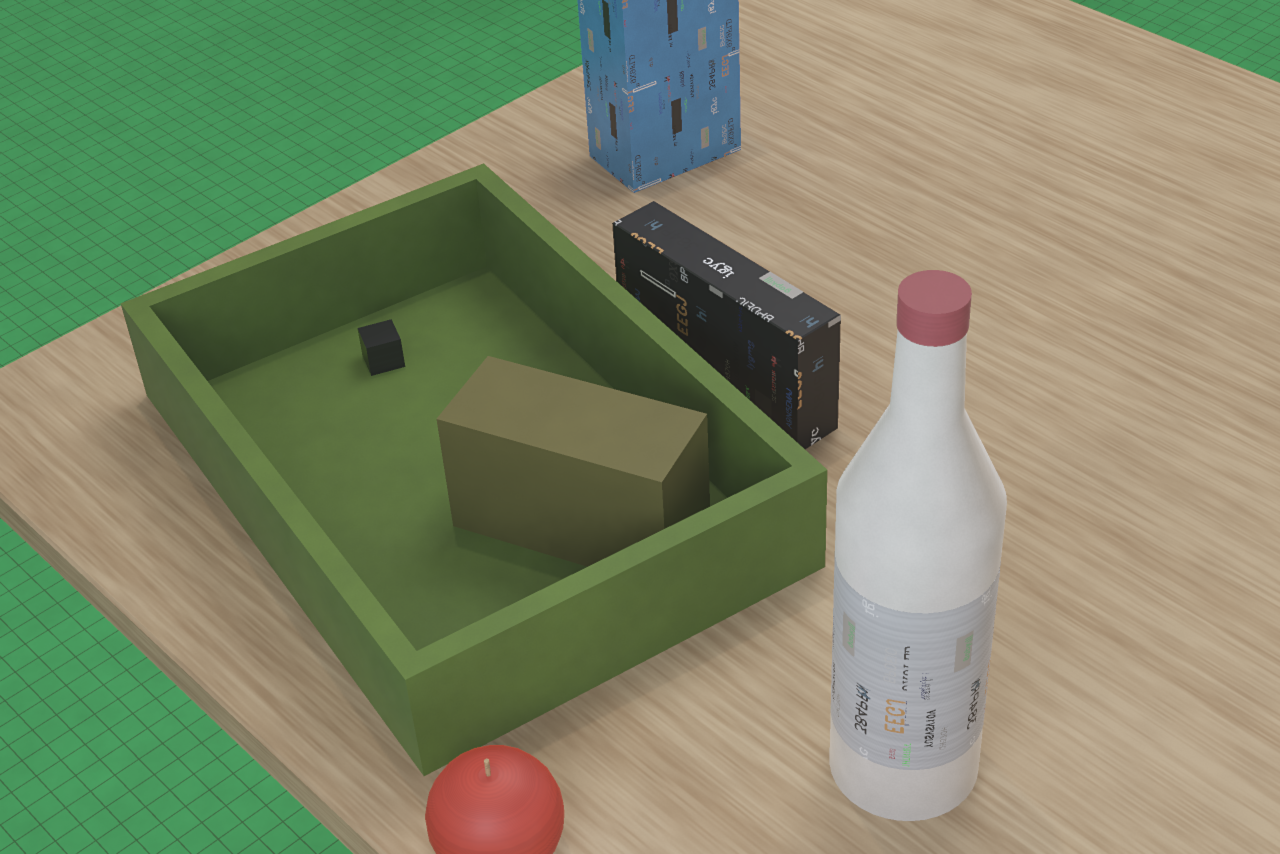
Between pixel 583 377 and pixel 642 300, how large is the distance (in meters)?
0.062

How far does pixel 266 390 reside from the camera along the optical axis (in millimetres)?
1225

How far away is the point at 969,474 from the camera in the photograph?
822 millimetres

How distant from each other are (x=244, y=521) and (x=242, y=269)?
0.580 ft

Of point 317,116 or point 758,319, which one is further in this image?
point 317,116

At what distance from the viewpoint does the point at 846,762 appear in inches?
37.23

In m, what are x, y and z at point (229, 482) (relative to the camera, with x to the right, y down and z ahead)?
(-0.240, 0.032, 1.114)

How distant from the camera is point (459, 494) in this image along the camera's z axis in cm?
110.0

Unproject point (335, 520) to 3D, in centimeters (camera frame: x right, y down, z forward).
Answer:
(-18.1, 5.6, 113.0)

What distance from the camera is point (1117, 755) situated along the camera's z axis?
974 millimetres

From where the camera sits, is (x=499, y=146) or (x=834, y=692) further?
(x=499, y=146)

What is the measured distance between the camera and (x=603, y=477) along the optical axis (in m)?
1.036

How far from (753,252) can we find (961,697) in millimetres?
495

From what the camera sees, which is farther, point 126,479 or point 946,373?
point 126,479

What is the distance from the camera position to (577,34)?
10.749 feet

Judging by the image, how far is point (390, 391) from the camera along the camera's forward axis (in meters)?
1.219

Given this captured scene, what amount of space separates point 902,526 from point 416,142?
2318 millimetres

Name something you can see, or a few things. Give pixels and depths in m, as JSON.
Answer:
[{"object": "bottle", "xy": [916, 575], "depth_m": 0.836}, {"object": "block", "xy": [569, 462], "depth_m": 1.041}]
